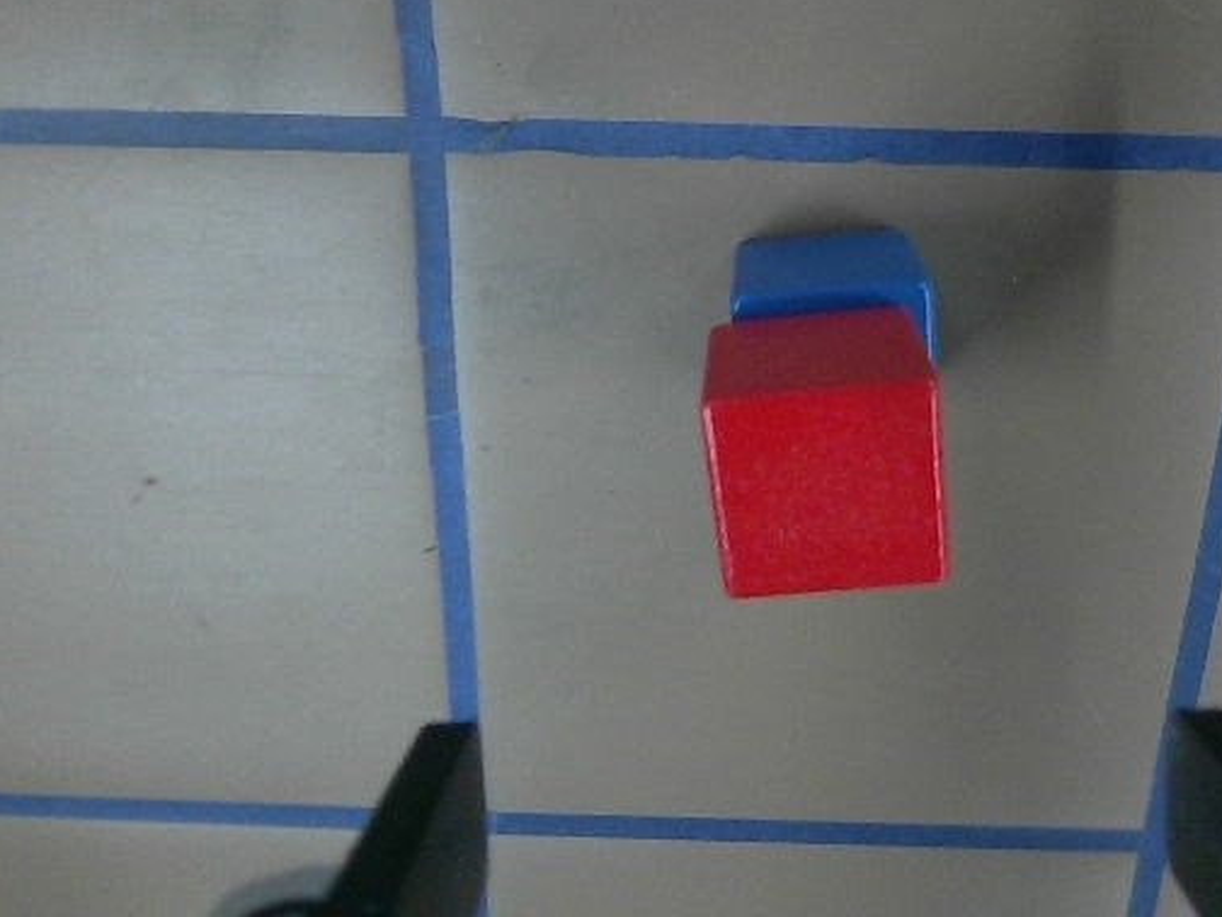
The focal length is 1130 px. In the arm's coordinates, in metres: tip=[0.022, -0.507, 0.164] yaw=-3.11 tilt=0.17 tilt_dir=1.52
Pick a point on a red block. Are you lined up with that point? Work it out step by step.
Red block: at (818, 401)
Spot straight below the gripper: (798, 509)
Gap right in the picture: about 0.005 m
Gap up in the picture: about 0.024 m
Picture right, in the arm's axes = (cos(yaw), sin(yaw)) = (cos(-3.11), sin(-3.11)) = (-1.000, -0.032)
Picture up, in the arm's axes = (-sin(yaw), cos(yaw)) = (0.032, -1.000)
Move = gap right * picture right + gap up * picture up = 0.005 * (-1.000, -0.032) + 0.024 * (0.032, -1.000) = (-0.004, -0.024) m
Goal = tip + move = (0.022, -0.507) + (-0.004, -0.024) = (0.018, -0.531) m
Length of the move = sqrt((-0.004)^2 + (-0.024)^2) = 0.024 m
Lined up (within 0.02 m)? 0.024 >= 0.02, so no
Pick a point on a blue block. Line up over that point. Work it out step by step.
Blue block: at (871, 268)
Spot straight below the gripper: (798, 509)
Gap right in the picture: about 0.021 m
Gap up in the picture: about 0.038 m
Picture right, in the arm's axes = (cos(yaw), sin(yaw)) = (cos(-3.11), sin(-3.11)) = (-1.000, -0.032)
Picture up, in the arm's axes = (-sin(yaw), cos(yaw)) = (0.032, -1.000)
Move = gap right * picture right + gap up * picture up = 0.021 * (-1.000, -0.032) + 0.038 * (0.032, -1.000) = (-0.020, -0.039) m
Goal = tip + move = (0.022, -0.507) + (-0.020, -0.039) = (0.002, -0.546) m
Length of the move = sqrt((-0.020)^2 + (-0.039)^2) = 0.044 m
Lined up before the move (within 0.02 m)? 0.044 >= 0.02, so no
